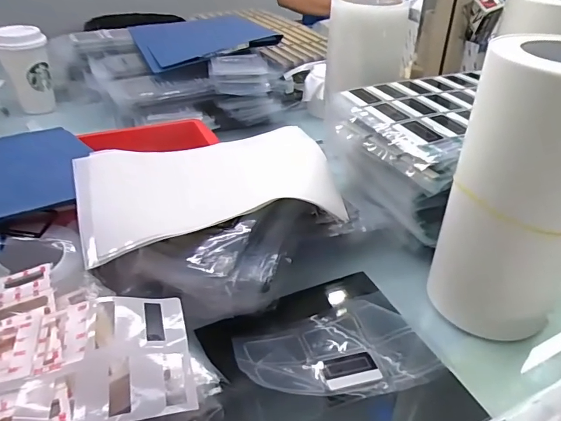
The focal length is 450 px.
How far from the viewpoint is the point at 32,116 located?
1.009 meters

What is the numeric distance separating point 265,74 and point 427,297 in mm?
497

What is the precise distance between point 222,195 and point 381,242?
0.214 metres

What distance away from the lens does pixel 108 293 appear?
398mm

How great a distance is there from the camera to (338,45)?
2.360 feet

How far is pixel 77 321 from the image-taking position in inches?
13.96

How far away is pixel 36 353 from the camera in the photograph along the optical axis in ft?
1.124

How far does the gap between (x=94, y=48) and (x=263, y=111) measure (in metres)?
0.443

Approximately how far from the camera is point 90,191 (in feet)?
1.621

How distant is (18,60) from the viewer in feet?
3.068

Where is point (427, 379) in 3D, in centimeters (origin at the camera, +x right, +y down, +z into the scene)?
(14.2, 16.2, 41.8)

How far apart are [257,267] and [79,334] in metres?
0.162

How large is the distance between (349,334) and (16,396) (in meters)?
0.289

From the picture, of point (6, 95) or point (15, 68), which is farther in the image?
point (6, 95)

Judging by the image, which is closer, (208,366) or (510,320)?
(208,366)

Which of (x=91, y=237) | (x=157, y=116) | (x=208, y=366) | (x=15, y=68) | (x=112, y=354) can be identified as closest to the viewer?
(x=112, y=354)

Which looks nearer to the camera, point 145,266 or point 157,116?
point 145,266

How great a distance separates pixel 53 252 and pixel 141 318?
0.463ft

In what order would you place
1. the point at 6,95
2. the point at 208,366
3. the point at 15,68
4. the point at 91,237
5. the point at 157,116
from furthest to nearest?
the point at 6,95 > the point at 15,68 > the point at 157,116 > the point at 91,237 > the point at 208,366

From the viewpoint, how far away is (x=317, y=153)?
23.29 inches

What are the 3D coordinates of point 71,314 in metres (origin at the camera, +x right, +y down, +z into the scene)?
(-0.164, 0.082, 0.363)

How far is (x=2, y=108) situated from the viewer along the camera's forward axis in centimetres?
109.4

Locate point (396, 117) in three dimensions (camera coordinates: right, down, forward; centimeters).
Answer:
(14.5, -11.6, 54.7)
